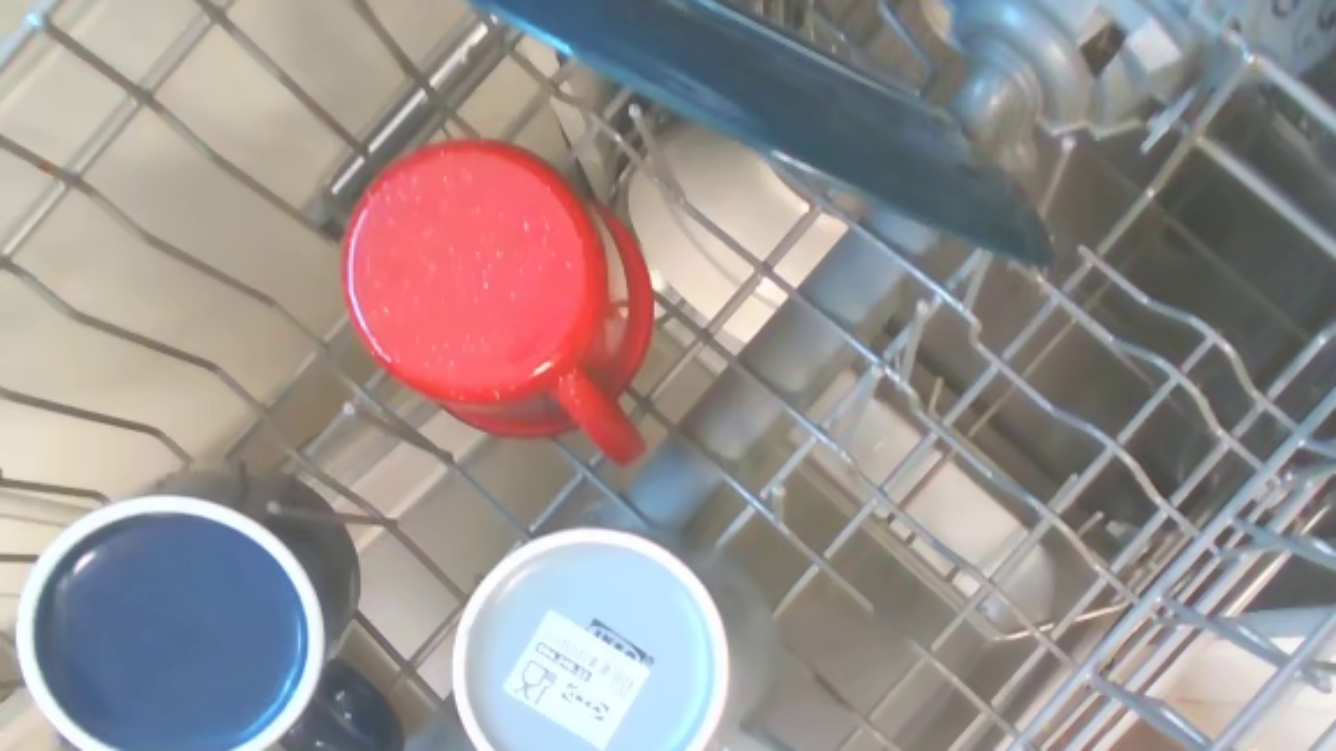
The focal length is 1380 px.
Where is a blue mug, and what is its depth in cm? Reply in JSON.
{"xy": [188, 611], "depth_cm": 40.7}
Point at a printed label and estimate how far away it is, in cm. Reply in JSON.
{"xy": [572, 675], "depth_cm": 37.4}
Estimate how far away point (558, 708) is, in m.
0.373
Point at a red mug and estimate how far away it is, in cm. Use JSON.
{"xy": [500, 294], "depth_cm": 41.7}
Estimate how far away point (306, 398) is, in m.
0.558
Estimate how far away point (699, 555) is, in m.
0.405
